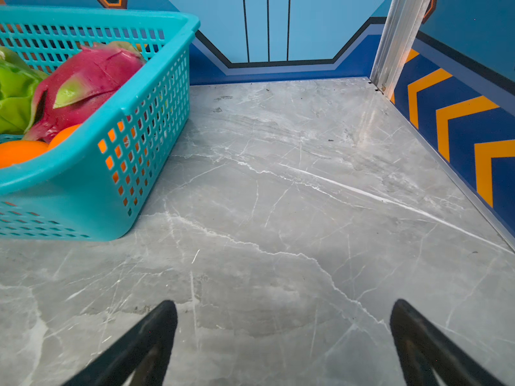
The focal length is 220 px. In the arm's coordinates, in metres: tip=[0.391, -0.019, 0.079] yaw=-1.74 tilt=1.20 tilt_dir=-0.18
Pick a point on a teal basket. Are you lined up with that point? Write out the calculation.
Teal basket: pixel (74, 195)
Where the gripper would land if lowered vertically: (278, 340)
Gap right in the image ≈ -0.117 m
Gap up in the image ≈ 0.054 m
Image right, in the arm's axes = (cos(yaw), sin(yaw)) = (cos(-1.74), sin(-1.74)) = (-0.168, -0.986)
Image up, in the arm's axes = (-sin(yaw), cos(yaw)) = (0.986, -0.168)
Move = gap right · image right + gap up · image up = -0.117 · (-0.168, -0.986) + 0.054 · (0.986, -0.168) = (0.073, 0.106) m
Target = tip + move = (0.391, -0.019) + (0.073, 0.106) = (0.464, 0.087) m
Length of the move = √(0.073² + 0.106²) = 0.129 m
Lined up (within 0.02 m)? 0.129 ≥ 0.02, so no
